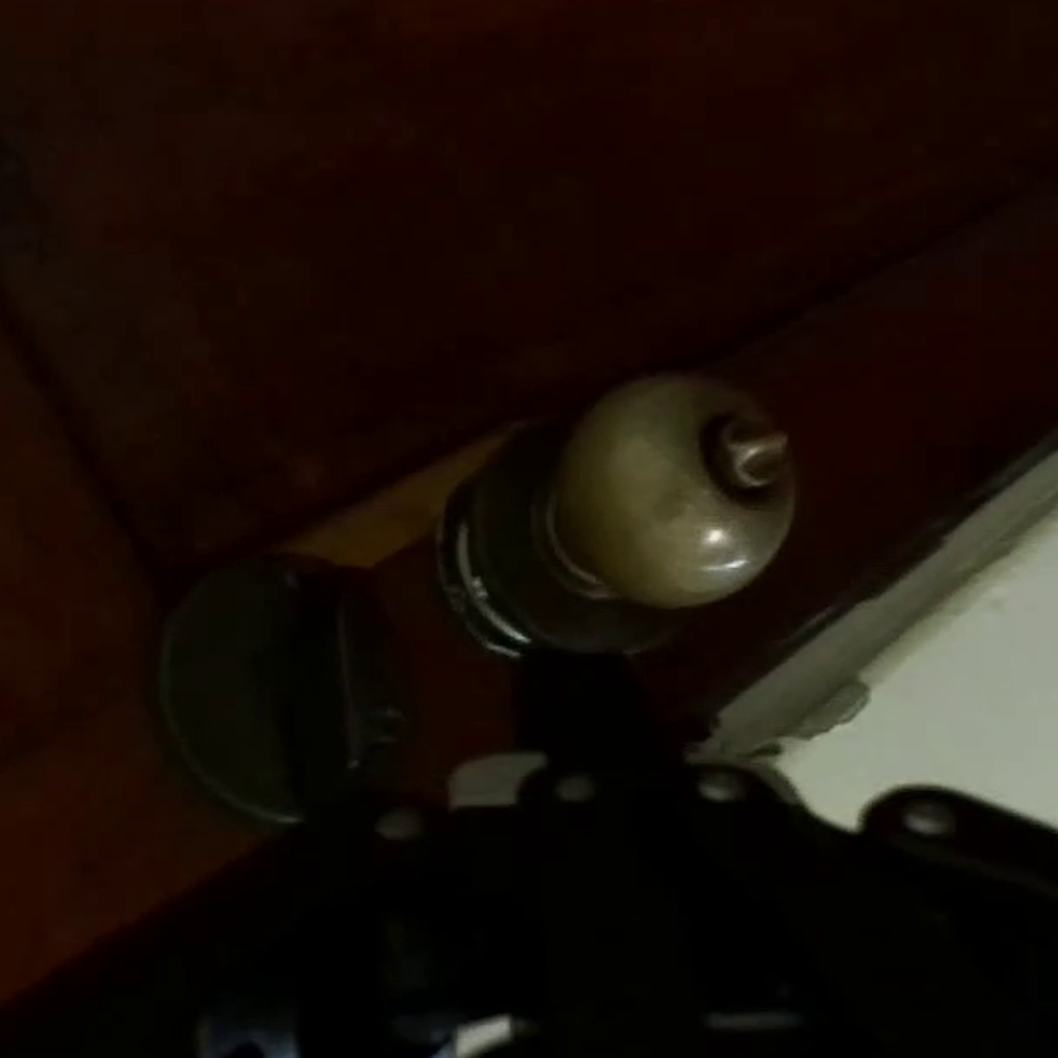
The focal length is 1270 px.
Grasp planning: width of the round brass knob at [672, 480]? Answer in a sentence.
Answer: The span of the round brass knob at [672, 480] from edge to edge is 0.051 m.
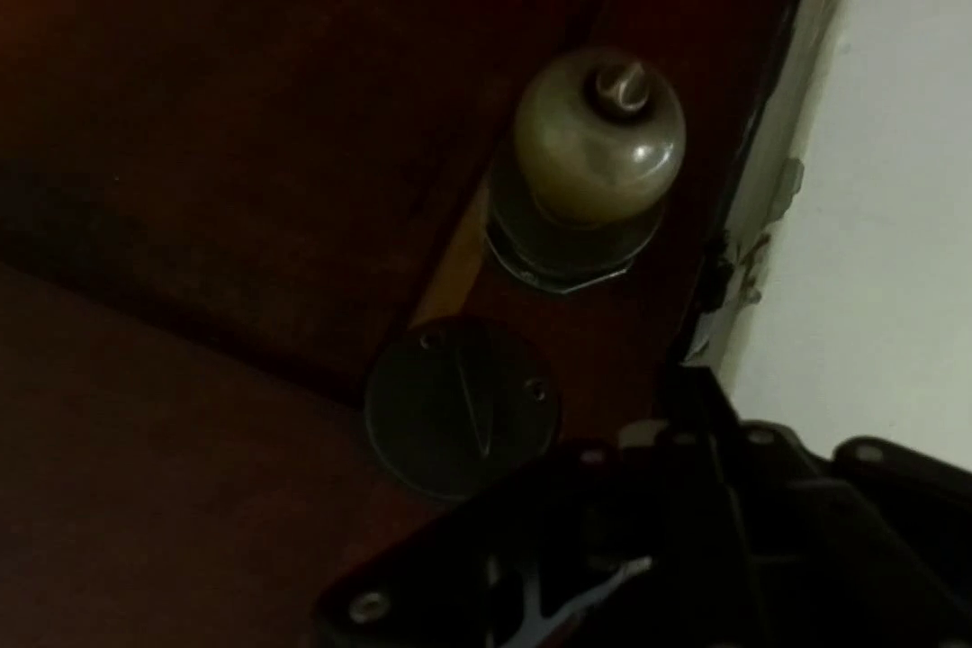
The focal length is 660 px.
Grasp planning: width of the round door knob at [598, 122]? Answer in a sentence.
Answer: The span of the round door knob at [598, 122] from edge to edge is 0.050 m.
